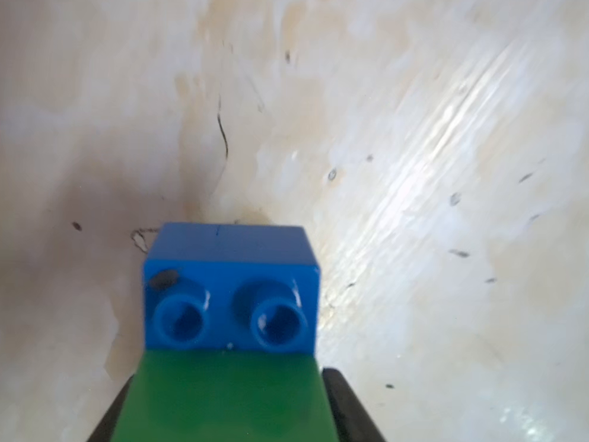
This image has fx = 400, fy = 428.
Point [363, 135] is at a depth of 12.5 centimeters.
Between point [26, 246] and the blue brick @ [232, 286], the object deeper in the scene is point [26, 246].
Measured from the camera, point [535, 26] is 12.2 centimeters away.
The scene depth at point [196, 76] is 11.2 centimeters.
